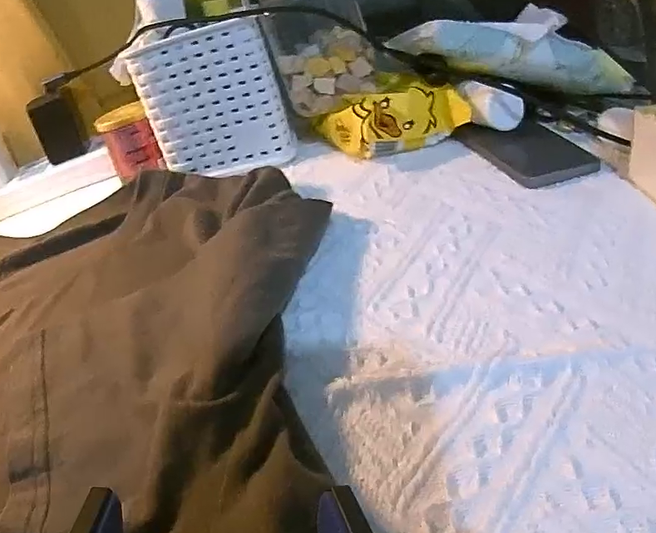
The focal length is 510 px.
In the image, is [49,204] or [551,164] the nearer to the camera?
[551,164]

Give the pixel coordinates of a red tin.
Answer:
[135, 141]

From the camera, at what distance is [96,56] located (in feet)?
1.390

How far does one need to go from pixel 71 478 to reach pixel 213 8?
347mm

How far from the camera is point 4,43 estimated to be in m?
0.378

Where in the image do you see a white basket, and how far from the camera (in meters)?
(218,96), 0.339 meters

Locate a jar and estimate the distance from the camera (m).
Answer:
[309,37], 0.327 m

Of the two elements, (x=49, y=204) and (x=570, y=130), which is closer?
(x=570, y=130)

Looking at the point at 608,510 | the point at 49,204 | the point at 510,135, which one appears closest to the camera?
the point at 608,510

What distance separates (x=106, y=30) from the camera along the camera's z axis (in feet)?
1.369

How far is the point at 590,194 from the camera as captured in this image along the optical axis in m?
0.275

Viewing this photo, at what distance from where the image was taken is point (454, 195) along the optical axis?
0.294 meters

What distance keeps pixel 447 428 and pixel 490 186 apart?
17.4cm

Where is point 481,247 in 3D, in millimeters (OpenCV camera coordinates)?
(77, -12, 250)

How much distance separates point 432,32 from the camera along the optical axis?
1.005 ft

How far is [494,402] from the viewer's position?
173 millimetres

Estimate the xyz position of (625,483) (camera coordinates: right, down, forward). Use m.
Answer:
(0.101, 0.063, 0.137)

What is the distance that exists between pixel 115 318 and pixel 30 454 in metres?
0.086

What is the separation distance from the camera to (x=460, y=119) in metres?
0.333

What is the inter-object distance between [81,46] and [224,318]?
36.3cm
